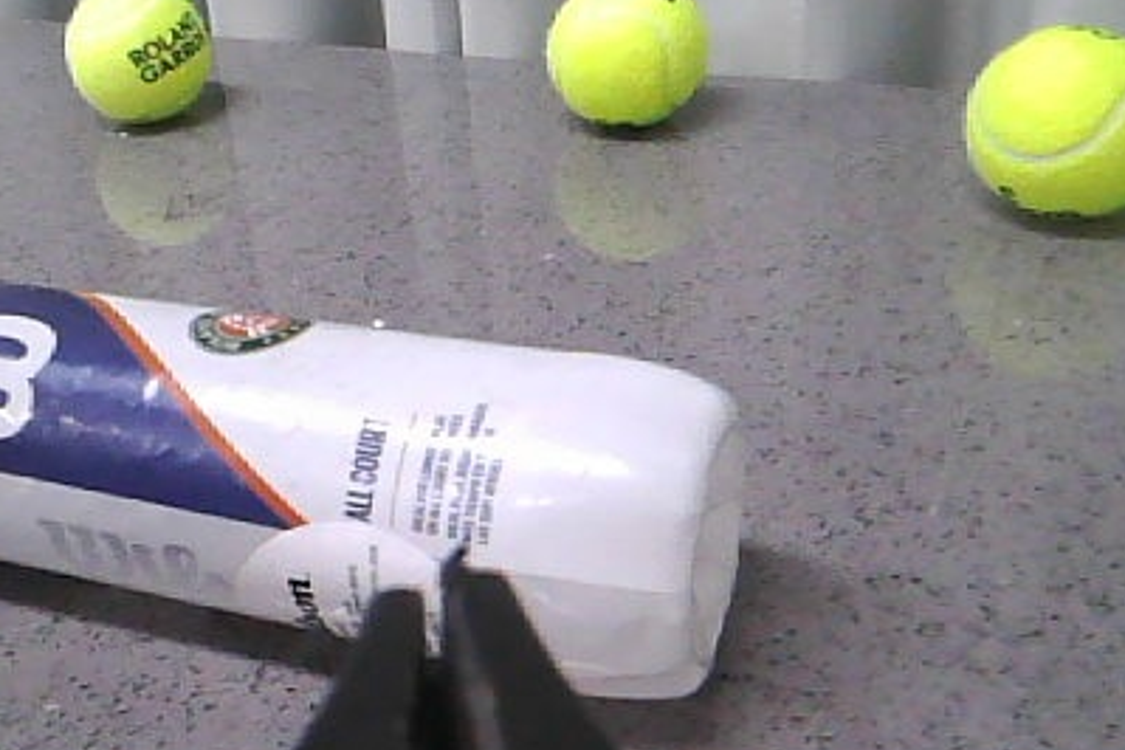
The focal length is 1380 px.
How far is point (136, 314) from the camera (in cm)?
34.2
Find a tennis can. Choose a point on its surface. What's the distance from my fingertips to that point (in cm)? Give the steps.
Where the fingertips would meet: at (452, 684), depth ≈ 11.7 cm
Tennis can: at (266, 463), depth ≈ 30.6 cm
Forward = object depth - fingertip depth = 30.6 - 11.7 = 18.9 cm
Right of the fingertips ≈ -3.6 cm
Down from the fingertips ≈ 0.4 cm
Distance = √(forward² + right² + down²) = √(18.9² + (-3.6)² + 0.4²) = 19.2 cm
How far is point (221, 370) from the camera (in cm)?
31.9
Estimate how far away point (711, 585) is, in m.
0.297
